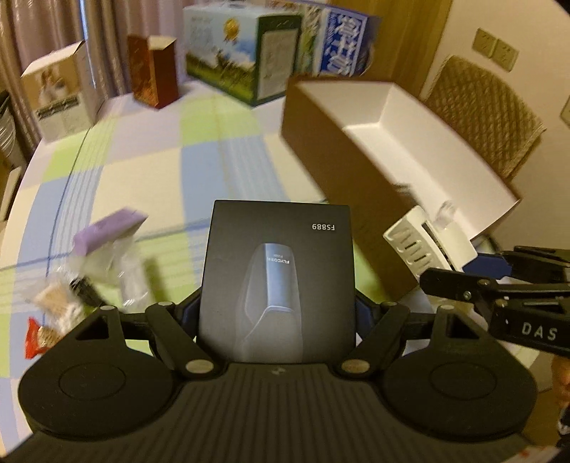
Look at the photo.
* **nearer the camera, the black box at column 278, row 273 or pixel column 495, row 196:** the black box at column 278, row 273
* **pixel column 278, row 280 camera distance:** 5 inches
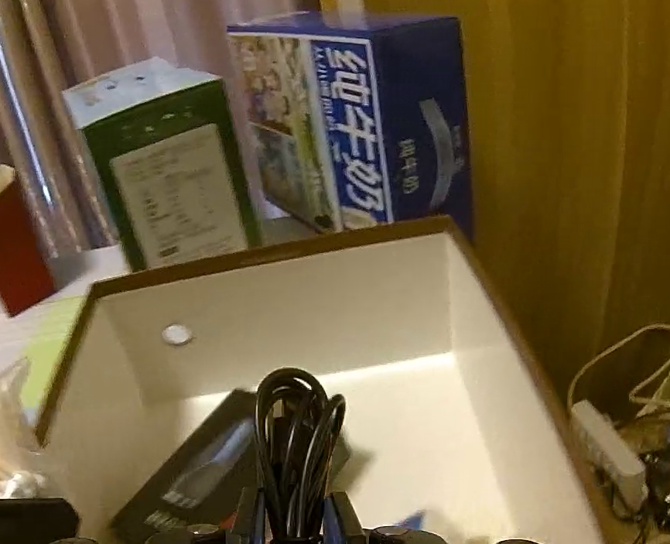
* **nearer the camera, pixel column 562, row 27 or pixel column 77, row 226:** pixel column 562, row 27
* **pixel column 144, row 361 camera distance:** 16 inches
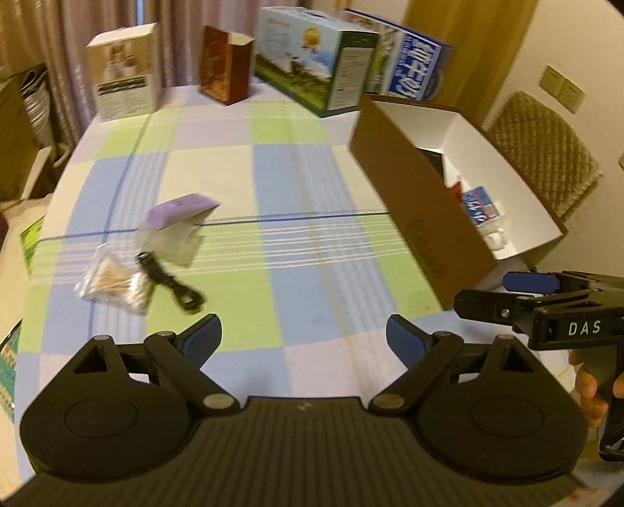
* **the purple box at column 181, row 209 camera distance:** 12 inches
